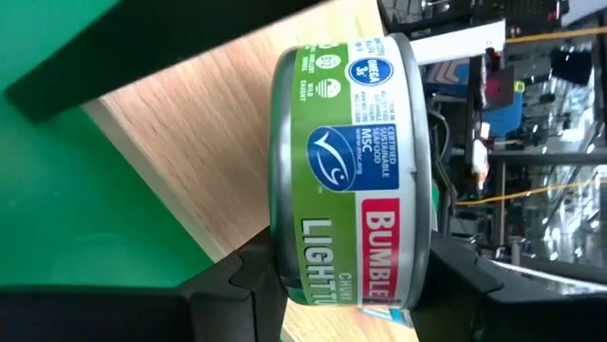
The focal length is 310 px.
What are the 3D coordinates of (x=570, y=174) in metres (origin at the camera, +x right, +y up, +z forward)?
(2.613, -0.001, 3.004)

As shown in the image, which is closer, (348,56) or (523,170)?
(348,56)

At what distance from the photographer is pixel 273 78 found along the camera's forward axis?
8.0cm

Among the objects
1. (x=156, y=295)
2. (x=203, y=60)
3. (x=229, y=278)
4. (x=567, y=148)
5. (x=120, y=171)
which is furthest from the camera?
(x=567, y=148)

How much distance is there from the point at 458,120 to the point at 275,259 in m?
2.806

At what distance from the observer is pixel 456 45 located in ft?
5.513

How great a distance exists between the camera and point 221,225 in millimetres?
106

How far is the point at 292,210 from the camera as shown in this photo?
0.235ft

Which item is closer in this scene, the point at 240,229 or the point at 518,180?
the point at 240,229

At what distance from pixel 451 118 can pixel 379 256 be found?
9.340 ft

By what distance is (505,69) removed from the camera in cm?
219.1

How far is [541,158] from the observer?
2.997m

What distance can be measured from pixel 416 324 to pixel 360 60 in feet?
0.228

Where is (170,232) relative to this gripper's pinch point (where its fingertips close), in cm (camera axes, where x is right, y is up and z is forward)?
(-7.2, -0.7, 3.0)

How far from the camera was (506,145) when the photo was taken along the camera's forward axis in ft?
10.668

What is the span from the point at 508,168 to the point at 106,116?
3.935 metres

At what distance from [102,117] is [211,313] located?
0.064m

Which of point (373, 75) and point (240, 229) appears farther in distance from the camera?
point (240, 229)

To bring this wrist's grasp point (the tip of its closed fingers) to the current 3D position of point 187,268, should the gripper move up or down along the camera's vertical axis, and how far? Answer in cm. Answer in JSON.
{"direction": "down", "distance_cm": 2.6}

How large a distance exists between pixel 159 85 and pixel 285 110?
3.9 centimetres

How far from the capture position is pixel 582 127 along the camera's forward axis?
306.8cm

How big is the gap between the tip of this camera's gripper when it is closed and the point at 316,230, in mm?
38

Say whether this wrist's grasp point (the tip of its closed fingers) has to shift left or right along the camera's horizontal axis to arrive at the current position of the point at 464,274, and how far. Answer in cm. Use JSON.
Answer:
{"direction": "right", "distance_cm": 2.3}

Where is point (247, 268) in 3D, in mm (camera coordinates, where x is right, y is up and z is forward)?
(-13, -20, 66)

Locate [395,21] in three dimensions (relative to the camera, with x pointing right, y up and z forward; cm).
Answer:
(85.9, 147.5, 295.2)

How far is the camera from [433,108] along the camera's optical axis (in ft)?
9.416

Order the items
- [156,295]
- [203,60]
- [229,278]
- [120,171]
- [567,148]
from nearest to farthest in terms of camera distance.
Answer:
[156,295] < [229,278] < [203,60] < [120,171] < [567,148]
